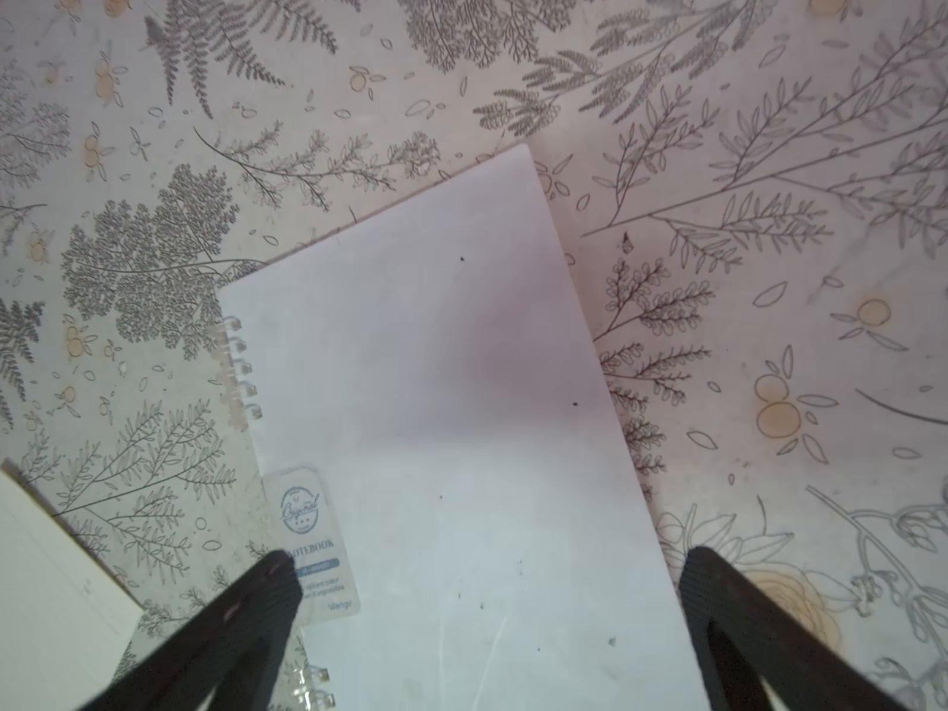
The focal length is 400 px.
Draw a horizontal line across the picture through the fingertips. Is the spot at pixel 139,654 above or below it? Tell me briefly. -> In the picture, the spot at pixel 139,654 is below the fingertips.
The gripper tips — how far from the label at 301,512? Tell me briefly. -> The label at 301,512 lies roughly 0.120 m from the fingertips.
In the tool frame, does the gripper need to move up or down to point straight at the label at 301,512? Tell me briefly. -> It's down.
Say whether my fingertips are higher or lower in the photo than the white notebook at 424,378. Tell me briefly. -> In the photo, the fingertips appear lower than the white notebook at 424,378.
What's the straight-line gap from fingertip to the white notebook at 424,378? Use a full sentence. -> The white notebook at 424,378 sits 0.086 m from the gripper's fingertips.
